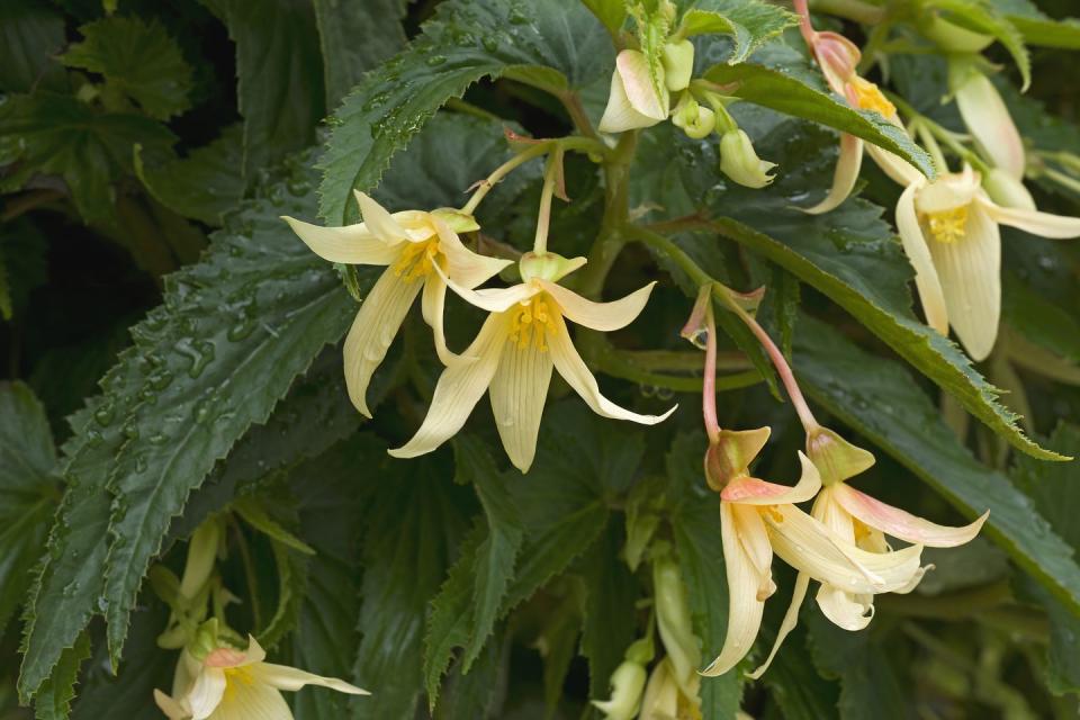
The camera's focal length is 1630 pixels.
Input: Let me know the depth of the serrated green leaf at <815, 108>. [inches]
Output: 14.3
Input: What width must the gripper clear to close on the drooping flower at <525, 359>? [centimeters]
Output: 5.8
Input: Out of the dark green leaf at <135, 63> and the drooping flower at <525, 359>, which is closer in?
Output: drooping flower
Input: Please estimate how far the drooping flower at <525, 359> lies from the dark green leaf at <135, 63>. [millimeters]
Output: 152
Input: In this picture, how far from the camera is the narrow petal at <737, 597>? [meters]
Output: 0.365
